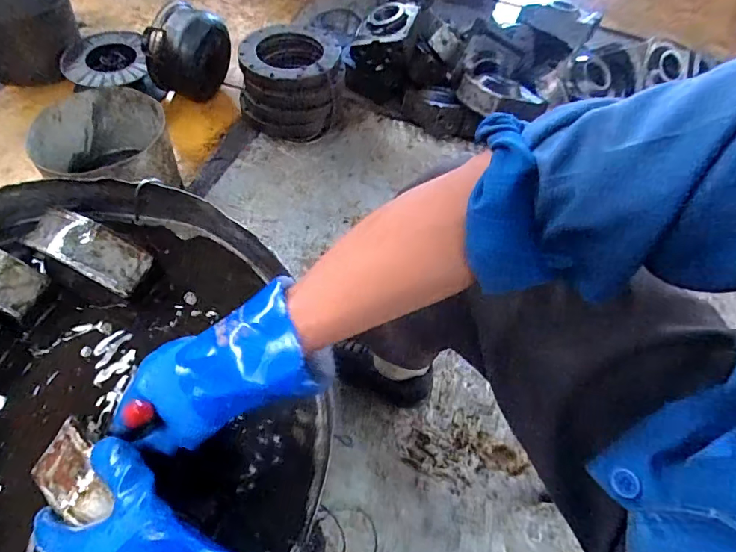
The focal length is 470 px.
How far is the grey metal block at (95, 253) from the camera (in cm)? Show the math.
Endpoints: (38, 221), (145, 278)
True size ≈ 14.1 cm
Size in pixels = √((145 - 38)² + (278 - 221)²) = 121 px
Distance from the camera = focal length · true size / size in pixels = 470 · 14.1 / 121 = 54.8 cm
